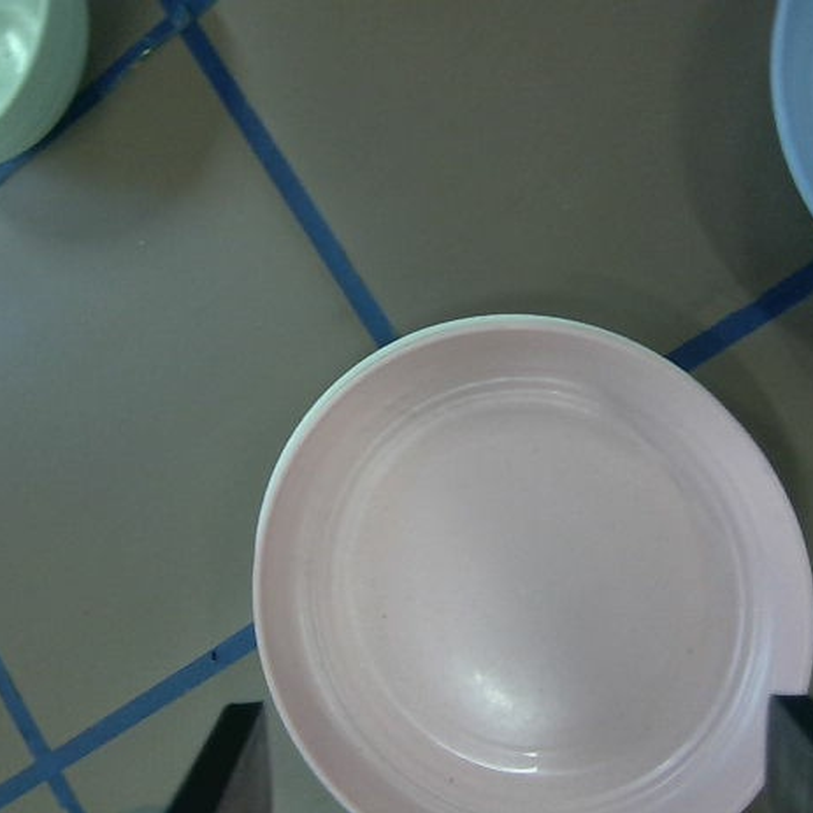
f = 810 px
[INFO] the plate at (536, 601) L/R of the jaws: right
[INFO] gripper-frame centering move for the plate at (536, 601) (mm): right: 20 and down: 29
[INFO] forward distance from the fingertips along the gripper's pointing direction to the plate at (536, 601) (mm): 154
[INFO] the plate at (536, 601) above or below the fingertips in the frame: above
